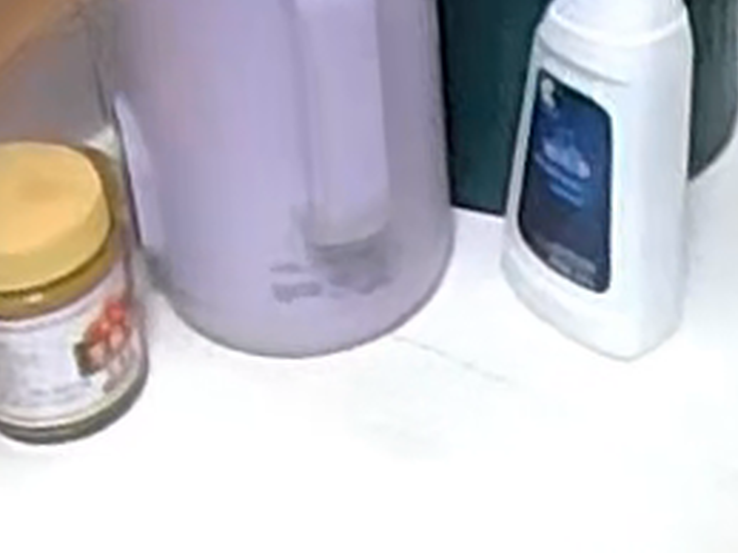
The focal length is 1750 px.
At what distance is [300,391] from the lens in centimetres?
79.5

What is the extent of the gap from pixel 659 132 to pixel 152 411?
0.26 m

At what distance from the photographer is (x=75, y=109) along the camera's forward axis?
0.83 m

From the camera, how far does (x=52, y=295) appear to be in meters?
0.71

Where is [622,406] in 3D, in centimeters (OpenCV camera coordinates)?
(11.2, 5.7, 77.6)

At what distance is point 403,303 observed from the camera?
0.79 meters

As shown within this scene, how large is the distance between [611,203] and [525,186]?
4.8 cm

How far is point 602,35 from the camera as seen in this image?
26.68 inches

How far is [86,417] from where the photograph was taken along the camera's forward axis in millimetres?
763

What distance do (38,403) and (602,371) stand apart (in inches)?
9.77

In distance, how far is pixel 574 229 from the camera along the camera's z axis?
0.74 m

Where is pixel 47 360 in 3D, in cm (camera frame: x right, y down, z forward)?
(-13.3, 3.5, 72.8)

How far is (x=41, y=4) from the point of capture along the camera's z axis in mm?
828

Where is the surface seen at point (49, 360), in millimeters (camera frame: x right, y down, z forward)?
(-132, 35, 729)

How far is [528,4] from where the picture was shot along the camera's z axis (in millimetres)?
783
